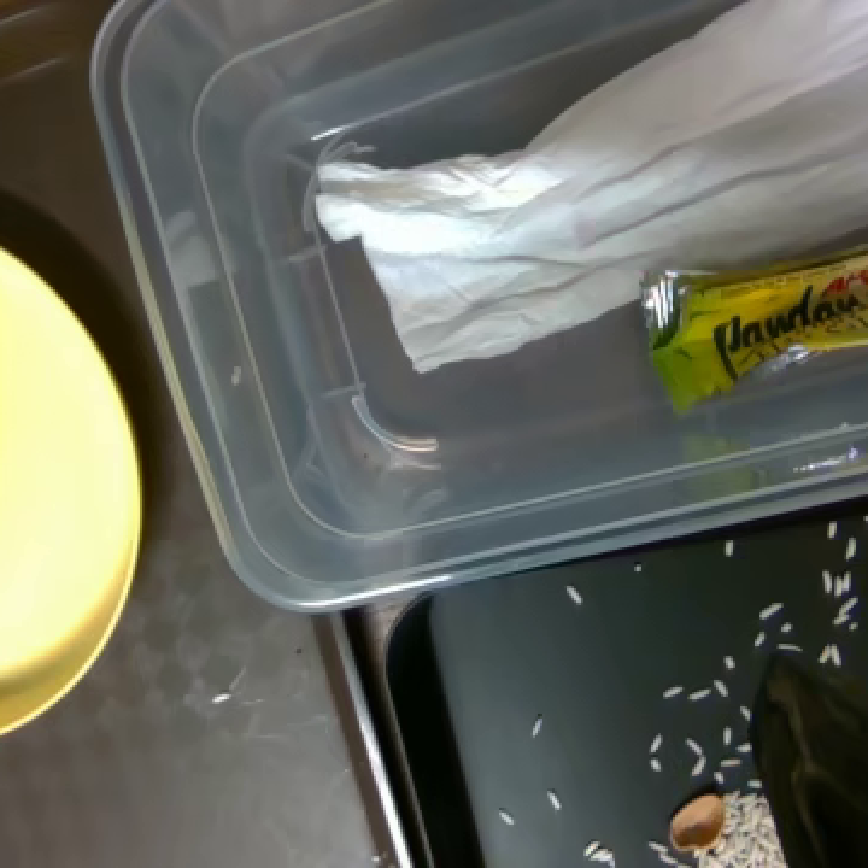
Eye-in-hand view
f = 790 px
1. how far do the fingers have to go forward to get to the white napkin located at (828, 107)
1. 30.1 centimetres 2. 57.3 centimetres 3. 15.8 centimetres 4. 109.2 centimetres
3
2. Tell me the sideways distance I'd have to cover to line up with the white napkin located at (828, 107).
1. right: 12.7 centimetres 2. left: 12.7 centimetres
1
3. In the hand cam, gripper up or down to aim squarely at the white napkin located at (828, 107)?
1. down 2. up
2
